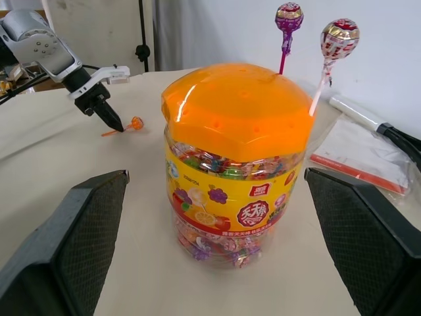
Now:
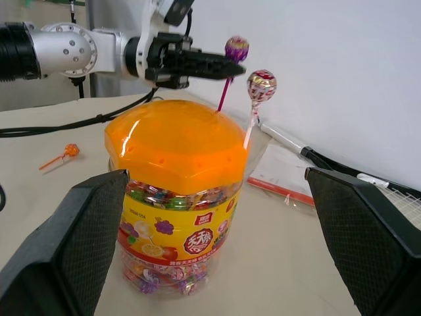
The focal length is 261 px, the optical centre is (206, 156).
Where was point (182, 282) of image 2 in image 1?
[234, 253]
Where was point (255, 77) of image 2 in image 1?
[332, 28]
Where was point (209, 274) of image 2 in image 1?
[262, 249]
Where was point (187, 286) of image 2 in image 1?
[239, 258]
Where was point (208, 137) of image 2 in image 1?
[269, 101]
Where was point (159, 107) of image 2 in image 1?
[217, 70]
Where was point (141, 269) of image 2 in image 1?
[194, 236]
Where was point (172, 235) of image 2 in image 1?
[225, 204]
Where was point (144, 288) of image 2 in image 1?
[196, 254]
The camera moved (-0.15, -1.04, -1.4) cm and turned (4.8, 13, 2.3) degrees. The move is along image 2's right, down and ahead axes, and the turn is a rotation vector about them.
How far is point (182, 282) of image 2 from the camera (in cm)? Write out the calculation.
Match in image 1: (234, 253)
Lens distortion: small
Corrected for the turn = (234, 253) rotated by (-4.8, -13, -2.3) degrees = (179, 279)
Disparity in x = 179 − 182 = -3 px, too small to triangulate
Depth ≈ 29.7 cm
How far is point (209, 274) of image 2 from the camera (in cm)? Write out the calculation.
Match in image 1: (262, 249)
Lens distortion: small
Corrected for the turn = (262, 249) rotated by (-4.8, -13, -2.3) degrees = (207, 271)
Disparity in y = 271 − 274 = -3 px, too small to triangulate
Depth ≈ 32.9 cm
